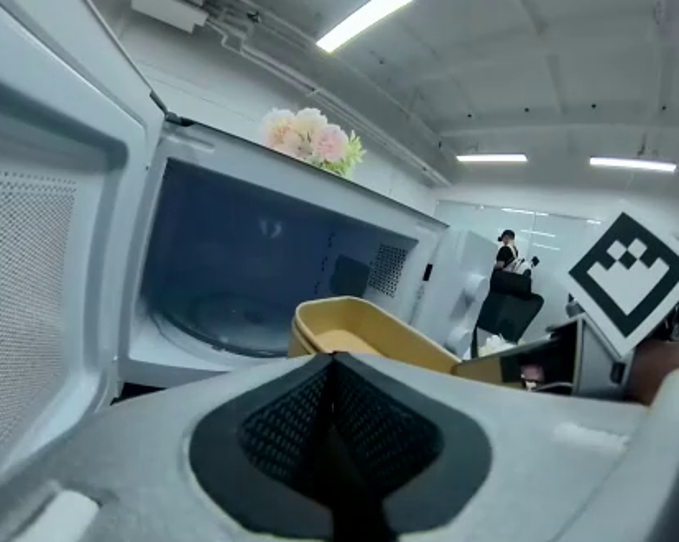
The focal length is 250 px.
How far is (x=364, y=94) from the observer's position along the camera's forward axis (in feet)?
10.78

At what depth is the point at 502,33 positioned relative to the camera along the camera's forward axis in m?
1.81

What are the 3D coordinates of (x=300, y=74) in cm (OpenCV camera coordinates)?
(-52.5, -255.0, 260.8)

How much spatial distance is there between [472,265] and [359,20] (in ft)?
8.23

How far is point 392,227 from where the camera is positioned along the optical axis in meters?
0.27

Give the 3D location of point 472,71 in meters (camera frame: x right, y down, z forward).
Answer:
(1.955, -2.806, 2.610)

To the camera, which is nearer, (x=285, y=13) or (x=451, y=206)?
(x=285, y=13)

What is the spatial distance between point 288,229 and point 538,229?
507.3 cm

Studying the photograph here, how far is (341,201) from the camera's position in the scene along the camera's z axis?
234 millimetres

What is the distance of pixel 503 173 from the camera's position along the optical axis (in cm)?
432.4

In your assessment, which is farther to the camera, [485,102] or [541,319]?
[541,319]

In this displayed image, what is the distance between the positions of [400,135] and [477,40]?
80.14 inches

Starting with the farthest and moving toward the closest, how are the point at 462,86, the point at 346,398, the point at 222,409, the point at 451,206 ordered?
the point at 451,206 > the point at 462,86 > the point at 346,398 > the point at 222,409

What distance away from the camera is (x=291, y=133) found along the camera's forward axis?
10.36 inches

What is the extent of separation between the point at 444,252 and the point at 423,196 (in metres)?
5.46

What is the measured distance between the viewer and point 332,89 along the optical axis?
3006mm

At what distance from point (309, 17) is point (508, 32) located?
249.9cm

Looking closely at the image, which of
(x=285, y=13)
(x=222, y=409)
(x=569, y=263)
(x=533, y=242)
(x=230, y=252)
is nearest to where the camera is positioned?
(x=222, y=409)

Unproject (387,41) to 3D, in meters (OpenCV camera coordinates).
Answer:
(0.677, -3.131, 2.519)

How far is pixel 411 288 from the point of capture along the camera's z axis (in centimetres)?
31.6

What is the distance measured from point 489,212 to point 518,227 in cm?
68.1

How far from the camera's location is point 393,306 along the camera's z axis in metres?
0.32

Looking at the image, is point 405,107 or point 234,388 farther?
point 405,107
